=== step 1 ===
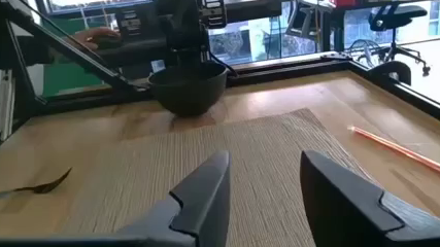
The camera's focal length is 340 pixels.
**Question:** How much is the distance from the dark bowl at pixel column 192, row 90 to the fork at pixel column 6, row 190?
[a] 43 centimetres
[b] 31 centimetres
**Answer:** [b]

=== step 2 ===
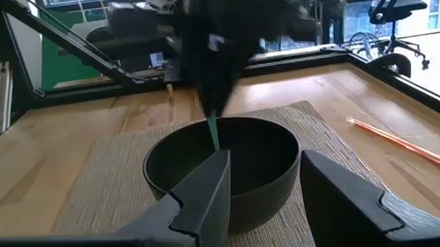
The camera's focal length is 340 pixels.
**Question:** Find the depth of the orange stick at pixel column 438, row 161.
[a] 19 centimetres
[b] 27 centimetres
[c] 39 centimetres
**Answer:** [c]

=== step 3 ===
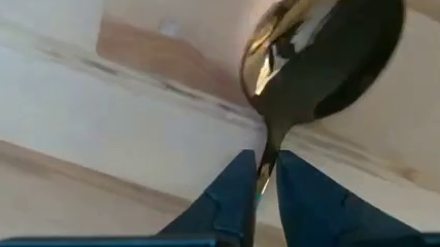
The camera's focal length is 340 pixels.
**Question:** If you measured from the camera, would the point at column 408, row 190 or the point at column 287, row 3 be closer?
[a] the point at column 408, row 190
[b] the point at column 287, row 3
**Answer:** [b]

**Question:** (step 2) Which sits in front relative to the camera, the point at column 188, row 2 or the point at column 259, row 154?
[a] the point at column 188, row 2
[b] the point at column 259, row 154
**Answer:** [a]

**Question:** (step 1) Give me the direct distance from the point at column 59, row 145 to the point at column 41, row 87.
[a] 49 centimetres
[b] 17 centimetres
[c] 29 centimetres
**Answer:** [c]

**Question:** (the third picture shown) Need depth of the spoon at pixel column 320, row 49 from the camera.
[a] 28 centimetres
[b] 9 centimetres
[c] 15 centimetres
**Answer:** [b]

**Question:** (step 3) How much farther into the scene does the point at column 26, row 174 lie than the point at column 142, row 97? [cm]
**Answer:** 2 centimetres

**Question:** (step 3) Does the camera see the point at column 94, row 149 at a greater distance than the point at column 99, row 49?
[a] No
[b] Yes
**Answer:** [b]

